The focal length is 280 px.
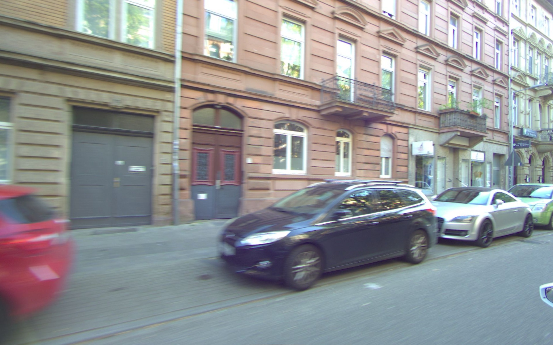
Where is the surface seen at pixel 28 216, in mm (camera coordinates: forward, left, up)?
(2841, 2500, -403)

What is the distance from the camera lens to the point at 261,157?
32.4 feet

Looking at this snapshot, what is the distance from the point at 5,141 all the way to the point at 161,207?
12.4 ft

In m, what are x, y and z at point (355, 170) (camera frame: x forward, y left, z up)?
(12.23, -3.31, 0.16)

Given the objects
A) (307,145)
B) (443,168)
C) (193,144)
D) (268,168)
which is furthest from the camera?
(443,168)

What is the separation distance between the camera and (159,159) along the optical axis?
7972 millimetres

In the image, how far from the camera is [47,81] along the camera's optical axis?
6724mm

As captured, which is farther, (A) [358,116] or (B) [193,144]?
(A) [358,116]

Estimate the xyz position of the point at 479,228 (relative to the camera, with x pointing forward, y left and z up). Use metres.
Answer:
(6.70, -4.74, -1.22)

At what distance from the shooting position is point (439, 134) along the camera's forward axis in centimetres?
1520

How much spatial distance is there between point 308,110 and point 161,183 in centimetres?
588

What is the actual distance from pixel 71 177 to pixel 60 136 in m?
1.02

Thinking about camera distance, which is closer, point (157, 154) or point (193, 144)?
point (157, 154)

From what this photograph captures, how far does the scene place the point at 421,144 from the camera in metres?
13.4

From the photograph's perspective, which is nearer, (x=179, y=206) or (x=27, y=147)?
(x=27, y=147)

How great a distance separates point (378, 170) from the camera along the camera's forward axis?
44.3ft

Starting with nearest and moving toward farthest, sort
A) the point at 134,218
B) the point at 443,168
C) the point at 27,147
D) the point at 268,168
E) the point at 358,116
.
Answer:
the point at 27,147
the point at 134,218
the point at 268,168
the point at 358,116
the point at 443,168

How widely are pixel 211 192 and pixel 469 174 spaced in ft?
57.1

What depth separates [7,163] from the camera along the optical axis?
6434 mm

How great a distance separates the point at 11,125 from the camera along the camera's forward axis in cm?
651

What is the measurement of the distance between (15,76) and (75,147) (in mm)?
1858

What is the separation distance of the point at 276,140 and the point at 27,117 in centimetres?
874

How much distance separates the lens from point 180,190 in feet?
27.7
